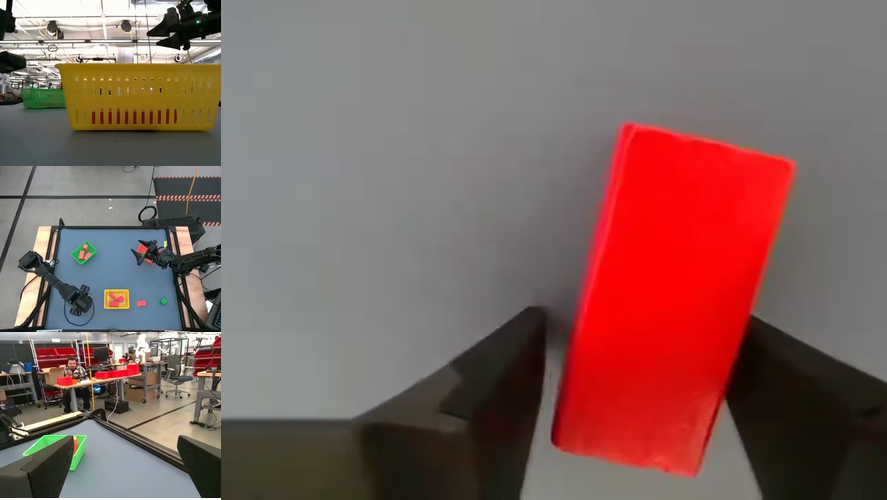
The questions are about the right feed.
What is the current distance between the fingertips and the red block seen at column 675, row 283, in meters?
0.033
